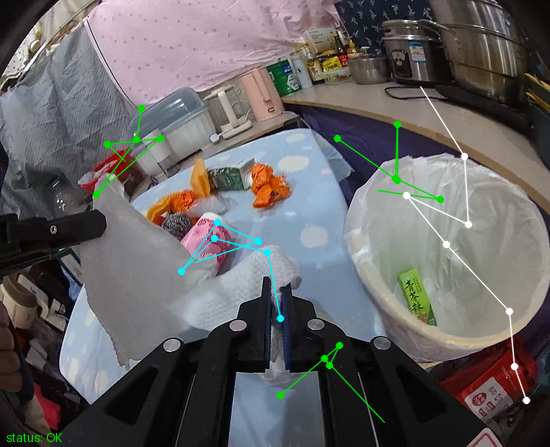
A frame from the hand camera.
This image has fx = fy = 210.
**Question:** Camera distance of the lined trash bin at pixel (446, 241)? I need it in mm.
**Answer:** 277 millimeters.

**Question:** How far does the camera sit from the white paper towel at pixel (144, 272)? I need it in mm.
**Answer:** 132 millimeters.

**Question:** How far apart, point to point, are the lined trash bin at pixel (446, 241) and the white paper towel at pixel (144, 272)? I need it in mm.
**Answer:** 411 millimeters.

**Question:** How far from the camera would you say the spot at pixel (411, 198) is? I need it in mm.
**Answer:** 258 millimeters.

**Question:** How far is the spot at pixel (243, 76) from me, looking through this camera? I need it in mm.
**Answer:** 731 millimeters.

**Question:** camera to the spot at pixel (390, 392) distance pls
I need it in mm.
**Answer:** 41 millimeters.

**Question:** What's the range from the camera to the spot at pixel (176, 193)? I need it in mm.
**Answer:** 368 millimeters.

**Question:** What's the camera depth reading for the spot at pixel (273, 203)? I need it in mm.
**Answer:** 328 millimeters.

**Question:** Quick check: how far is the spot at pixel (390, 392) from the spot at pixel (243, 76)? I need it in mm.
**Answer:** 1003 millimeters.

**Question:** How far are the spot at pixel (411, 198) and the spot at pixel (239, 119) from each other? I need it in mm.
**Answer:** 800 millimeters.

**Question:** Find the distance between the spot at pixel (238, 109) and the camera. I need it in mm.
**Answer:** 890 millimeters.

